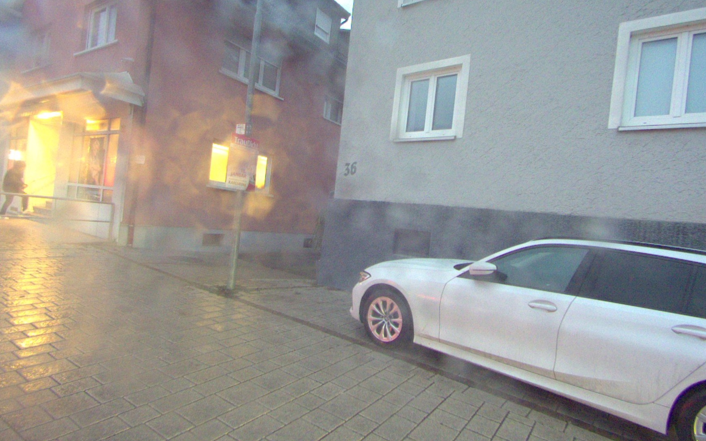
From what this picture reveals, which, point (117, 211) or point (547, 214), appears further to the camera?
point (117, 211)

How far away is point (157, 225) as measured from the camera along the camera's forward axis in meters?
10.3

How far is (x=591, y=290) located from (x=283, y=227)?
11746mm

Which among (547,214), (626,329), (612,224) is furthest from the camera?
(547,214)

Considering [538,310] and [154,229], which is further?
[154,229]

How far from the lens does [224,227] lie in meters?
12.0

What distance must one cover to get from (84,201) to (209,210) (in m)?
3.16

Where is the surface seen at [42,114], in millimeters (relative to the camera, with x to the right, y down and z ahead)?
(-8234, -2721, 10672)

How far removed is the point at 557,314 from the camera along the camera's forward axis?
327 cm

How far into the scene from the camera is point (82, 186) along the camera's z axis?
1101 centimetres

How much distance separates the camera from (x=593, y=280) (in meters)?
3.21

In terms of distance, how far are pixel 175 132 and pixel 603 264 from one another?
10163 millimetres

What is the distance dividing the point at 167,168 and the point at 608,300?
10175 mm

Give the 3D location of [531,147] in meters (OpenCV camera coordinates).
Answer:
(2.51, -0.99, 5.64)

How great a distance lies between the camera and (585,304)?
317 centimetres

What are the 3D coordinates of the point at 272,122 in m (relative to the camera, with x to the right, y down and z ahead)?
(-2.65, -3.11, 13.21)

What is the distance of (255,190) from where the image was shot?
265 inches

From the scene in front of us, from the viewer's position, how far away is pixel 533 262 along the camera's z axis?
359cm

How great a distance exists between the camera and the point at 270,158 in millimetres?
13469

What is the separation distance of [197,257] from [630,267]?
10359 millimetres

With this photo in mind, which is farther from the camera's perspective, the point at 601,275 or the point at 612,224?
the point at 612,224

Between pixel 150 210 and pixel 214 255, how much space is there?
2.23 m

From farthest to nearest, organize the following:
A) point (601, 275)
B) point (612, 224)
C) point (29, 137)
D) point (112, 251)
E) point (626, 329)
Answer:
point (29, 137) > point (112, 251) > point (612, 224) > point (601, 275) > point (626, 329)
